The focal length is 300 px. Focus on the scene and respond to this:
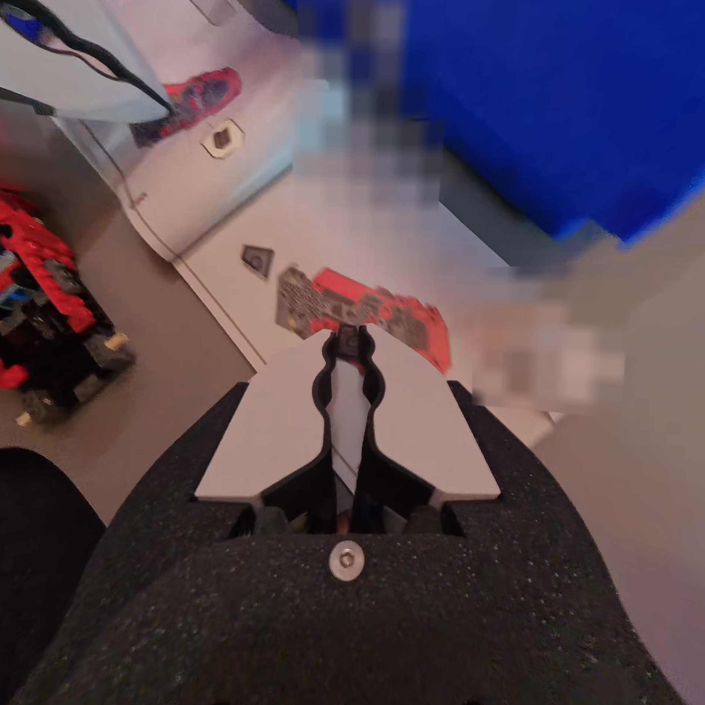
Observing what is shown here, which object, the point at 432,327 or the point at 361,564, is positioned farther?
the point at 432,327

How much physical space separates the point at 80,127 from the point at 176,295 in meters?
0.129

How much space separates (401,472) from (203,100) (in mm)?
223

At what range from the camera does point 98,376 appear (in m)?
0.150

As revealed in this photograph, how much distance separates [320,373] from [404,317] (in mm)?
65

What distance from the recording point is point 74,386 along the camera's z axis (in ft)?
0.499

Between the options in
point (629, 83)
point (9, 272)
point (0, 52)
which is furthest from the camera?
point (9, 272)

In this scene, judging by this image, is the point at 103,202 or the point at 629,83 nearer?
the point at 629,83

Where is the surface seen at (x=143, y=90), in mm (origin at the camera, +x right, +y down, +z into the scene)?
(-112, -140, 161)

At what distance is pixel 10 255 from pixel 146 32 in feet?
0.532

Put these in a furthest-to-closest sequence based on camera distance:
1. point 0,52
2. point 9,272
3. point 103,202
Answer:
1. point 103,202
2. point 9,272
3. point 0,52

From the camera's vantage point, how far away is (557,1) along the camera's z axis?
7.6 centimetres

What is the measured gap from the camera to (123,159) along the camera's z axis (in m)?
0.173

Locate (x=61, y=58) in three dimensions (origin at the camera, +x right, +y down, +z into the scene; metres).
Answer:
(-0.129, -0.131, 0.133)

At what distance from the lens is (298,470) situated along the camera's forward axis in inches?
2.67

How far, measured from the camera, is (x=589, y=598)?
4.8cm

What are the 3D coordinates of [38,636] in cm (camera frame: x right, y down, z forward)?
(-12.8, 11.6, 12.1)

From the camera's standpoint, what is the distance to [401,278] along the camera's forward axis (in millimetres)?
150

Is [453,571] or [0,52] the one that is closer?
[453,571]

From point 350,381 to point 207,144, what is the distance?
5.39 inches

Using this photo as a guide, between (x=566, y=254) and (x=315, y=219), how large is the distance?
0.414ft

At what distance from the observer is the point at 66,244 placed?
0.173m

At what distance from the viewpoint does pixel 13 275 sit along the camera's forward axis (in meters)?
0.149
